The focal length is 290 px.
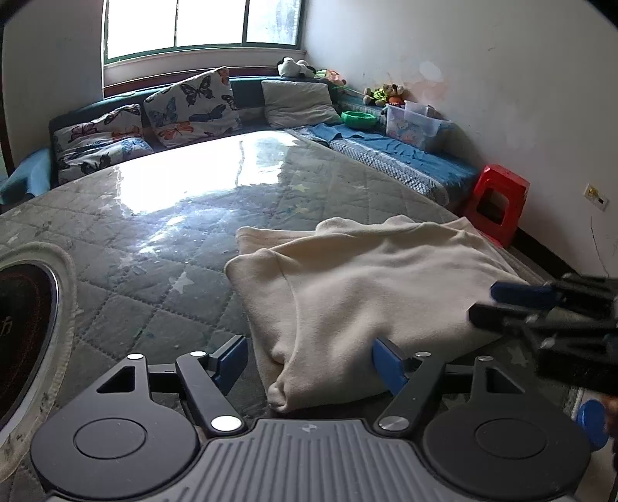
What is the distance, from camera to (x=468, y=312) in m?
0.172

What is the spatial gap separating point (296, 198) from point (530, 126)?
179.5 cm

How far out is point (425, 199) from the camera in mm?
388

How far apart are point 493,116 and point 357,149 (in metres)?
0.975

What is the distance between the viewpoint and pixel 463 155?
169.0cm

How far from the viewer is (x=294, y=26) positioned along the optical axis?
2260 mm

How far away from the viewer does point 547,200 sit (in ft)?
4.231

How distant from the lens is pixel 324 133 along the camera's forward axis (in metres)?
1.766

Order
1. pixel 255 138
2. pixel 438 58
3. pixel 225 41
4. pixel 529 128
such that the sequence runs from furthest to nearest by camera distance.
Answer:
pixel 225 41 > pixel 438 58 > pixel 529 128 > pixel 255 138

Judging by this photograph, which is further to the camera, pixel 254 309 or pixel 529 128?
pixel 529 128

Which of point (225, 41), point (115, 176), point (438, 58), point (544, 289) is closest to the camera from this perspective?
point (544, 289)

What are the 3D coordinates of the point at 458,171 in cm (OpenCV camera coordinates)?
(89.2, -60.1, 147.7)

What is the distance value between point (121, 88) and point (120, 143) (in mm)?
773

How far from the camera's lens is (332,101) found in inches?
85.55

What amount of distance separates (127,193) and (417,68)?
2210 millimetres

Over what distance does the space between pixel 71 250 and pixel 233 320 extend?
0.745 feet

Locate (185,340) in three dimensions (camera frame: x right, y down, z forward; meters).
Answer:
(-0.085, 0.047, 0.179)

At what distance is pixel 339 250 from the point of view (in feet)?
0.764

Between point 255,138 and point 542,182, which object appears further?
point 542,182

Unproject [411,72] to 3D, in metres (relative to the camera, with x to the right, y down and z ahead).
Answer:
(0.787, -1.529, 1.704)

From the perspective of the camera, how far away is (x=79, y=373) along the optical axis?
14.2 centimetres

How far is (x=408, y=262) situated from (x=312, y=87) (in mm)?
2264
